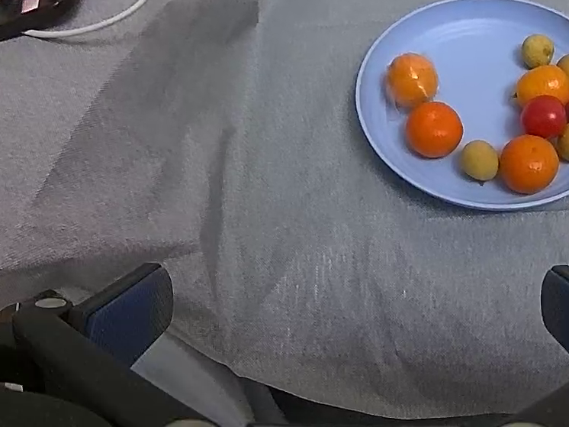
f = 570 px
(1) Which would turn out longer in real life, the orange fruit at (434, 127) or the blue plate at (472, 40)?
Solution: The blue plate.
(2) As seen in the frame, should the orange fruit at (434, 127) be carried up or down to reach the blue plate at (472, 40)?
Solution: Up.
